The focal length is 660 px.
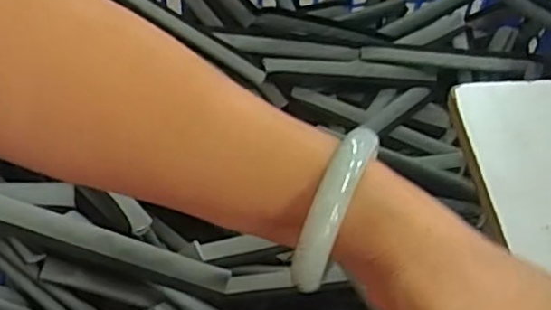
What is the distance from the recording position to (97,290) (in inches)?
24.97

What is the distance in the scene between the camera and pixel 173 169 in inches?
10.94

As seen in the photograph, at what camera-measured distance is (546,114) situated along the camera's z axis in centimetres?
42.4

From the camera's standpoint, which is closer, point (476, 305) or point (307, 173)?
point (476, 305)

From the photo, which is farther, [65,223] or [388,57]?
[388,57]

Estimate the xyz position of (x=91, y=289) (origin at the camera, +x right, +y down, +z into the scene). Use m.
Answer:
(-0.179, 0.131, 0.634)

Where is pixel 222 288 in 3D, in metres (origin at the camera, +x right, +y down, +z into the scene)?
(-0.053, 0.132, 0.645)

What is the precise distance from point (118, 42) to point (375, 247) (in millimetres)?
136

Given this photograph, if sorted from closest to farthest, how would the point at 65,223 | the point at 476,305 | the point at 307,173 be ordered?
the point at 476,305
the point at 307,173
the point at 65,223

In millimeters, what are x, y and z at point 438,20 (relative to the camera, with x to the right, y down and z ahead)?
(252, -208, 1053)

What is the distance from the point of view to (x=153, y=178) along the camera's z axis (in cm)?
28.5

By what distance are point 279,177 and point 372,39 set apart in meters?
0.79

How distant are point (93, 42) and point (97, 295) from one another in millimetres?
412

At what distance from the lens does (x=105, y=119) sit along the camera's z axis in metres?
0.28

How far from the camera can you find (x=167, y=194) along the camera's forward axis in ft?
0.95

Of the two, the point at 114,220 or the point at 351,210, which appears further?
the point at 114,220

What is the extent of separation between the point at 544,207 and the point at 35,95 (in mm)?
282

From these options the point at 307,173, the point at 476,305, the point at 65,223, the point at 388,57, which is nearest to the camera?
the point at 476,305

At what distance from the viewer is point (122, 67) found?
0.918ft

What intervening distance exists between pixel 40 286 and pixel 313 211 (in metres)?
0.47

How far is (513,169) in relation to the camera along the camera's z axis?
39.8 centimetres

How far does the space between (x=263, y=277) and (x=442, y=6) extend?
0.59m

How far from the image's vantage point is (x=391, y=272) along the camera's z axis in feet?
0.78
